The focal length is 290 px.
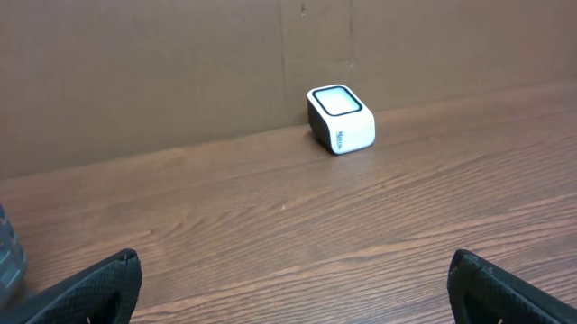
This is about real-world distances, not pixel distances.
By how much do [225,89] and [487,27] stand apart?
0.603 meters

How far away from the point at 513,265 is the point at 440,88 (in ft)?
1.711

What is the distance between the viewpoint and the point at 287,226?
369 millimetres

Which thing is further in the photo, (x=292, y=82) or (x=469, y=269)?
(x=292, y=82)

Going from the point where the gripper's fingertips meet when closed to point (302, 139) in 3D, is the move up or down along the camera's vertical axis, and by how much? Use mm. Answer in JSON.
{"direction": "up", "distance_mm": 79}

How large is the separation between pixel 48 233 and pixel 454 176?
58.2cm

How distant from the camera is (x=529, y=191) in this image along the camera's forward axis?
0.386m

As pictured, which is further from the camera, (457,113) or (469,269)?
(457,113)

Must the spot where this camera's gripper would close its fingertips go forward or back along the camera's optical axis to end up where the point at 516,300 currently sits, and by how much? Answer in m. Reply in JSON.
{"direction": "back", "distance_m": 0.031}

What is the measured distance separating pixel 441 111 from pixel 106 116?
0.703 meters

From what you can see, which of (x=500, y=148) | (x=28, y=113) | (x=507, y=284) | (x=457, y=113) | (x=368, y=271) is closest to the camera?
(x=507, y=284)

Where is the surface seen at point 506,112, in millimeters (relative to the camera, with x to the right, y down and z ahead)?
(461, -106, 617)

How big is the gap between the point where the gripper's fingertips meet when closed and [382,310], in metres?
0.210

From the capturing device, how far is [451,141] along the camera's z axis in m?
0.526

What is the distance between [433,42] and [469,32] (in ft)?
0.298

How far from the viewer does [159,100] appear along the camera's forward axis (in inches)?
22.56

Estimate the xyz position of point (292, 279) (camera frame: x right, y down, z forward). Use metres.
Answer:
(0.003, 0.119, 0.298)

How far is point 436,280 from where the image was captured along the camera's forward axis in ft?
0.926

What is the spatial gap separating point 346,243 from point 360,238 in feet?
0.057

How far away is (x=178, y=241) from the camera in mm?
362

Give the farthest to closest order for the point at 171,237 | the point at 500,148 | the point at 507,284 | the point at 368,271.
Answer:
1. the point at 500,148
2. the point at 171,237
3. the point at 368,271
4. the point at 507,284

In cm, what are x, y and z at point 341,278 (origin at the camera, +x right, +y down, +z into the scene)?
(5.2, 11.7, 29.4)

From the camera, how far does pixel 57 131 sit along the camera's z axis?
55.8 cm

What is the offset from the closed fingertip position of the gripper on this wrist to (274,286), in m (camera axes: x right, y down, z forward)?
(-0.014, 0.090, 0.197)

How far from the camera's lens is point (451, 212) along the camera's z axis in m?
0.363

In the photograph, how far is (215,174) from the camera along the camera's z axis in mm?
501
